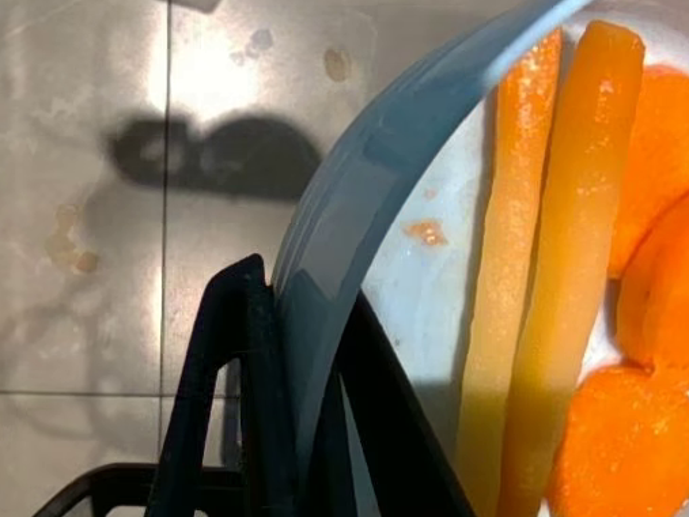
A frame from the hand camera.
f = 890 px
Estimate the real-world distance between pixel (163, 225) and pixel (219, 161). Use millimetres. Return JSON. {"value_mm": 87}
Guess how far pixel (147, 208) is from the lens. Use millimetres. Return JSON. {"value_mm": 900}
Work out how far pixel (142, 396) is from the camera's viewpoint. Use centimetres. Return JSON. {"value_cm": 93.1}
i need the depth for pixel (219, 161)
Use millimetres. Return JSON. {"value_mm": 905}
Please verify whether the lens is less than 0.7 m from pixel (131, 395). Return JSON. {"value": false}
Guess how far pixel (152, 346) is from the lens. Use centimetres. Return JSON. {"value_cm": 92.5}
